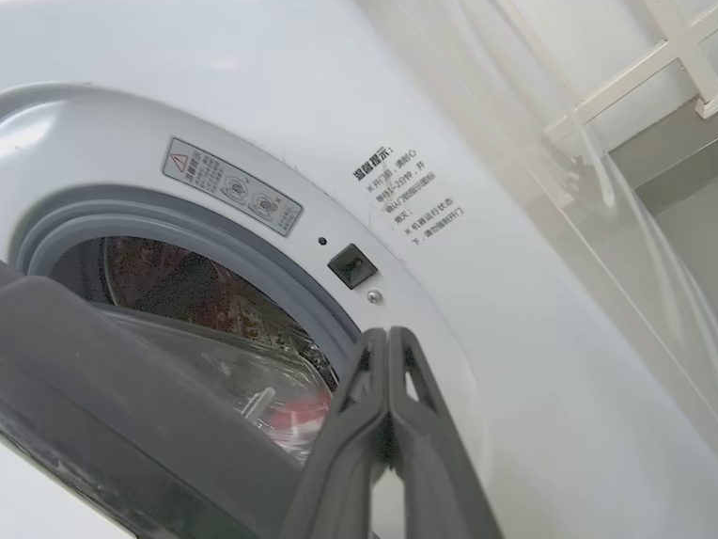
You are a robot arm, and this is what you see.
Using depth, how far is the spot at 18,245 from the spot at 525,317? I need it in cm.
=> approx. 36.2 centimeters
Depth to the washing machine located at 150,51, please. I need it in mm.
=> approx. 214 millimeters
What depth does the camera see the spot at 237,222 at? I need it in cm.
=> approx. 27.6 centimeters
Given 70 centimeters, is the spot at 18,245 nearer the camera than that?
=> yep
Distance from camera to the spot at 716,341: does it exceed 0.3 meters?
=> yep
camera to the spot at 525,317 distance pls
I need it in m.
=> approx. 0.222 meters
